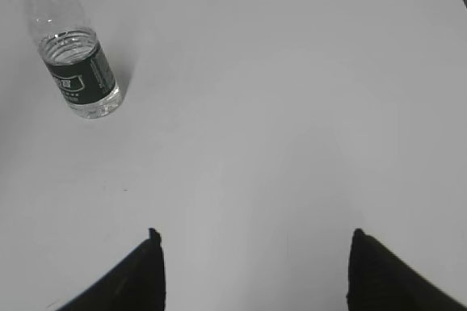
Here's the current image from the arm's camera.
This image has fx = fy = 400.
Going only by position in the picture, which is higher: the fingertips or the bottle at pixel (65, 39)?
The bottle at pixel (65, 39).

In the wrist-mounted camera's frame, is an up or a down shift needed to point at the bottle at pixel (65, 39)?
Up.

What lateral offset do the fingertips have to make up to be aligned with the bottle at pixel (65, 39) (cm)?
Left by 17.7cm.

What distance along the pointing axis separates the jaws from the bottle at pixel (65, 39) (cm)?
About 30.9cm.

